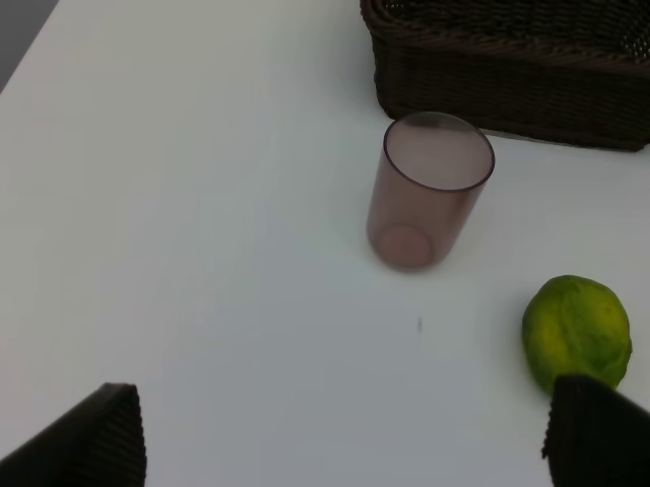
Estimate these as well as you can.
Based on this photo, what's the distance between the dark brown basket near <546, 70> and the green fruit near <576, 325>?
20 cm

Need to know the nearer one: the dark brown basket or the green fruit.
the green fruit

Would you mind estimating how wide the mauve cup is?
6 cm

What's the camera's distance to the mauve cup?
40 cm

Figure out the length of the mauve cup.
11 cm

